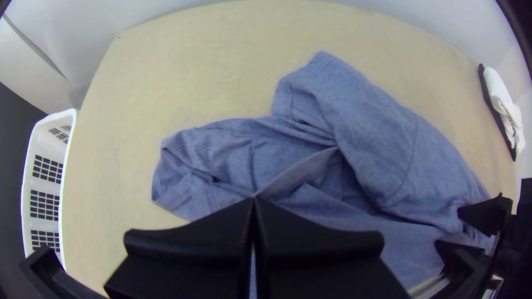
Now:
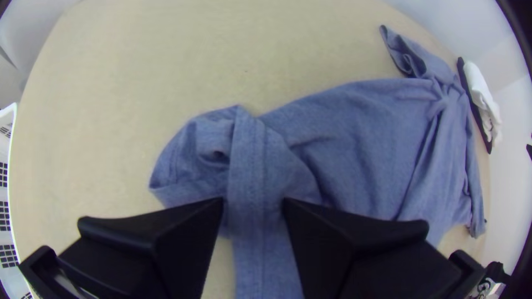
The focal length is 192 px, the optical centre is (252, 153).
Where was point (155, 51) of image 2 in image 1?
[212, 78]
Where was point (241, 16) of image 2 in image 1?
[278, 51]
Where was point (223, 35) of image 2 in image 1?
[265, 67]
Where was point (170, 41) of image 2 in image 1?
[224, 71]
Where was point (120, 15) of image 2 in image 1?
[177, 45]
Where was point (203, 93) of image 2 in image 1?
[251, 113]
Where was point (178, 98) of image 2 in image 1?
[233, 116]
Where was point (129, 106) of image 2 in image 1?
[194, 119]
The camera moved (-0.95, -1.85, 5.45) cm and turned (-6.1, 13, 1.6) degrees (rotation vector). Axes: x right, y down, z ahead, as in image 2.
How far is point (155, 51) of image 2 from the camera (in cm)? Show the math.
Match in image 1: (212, 78)
Lens distortion: too large to triangulate
Depth by eye ≈ 15.6 cm
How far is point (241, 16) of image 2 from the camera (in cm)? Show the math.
Match in image 1: (278, 51)
Lens distortion: too large to triangulate
Depth by eye ≈ 17.4 cm
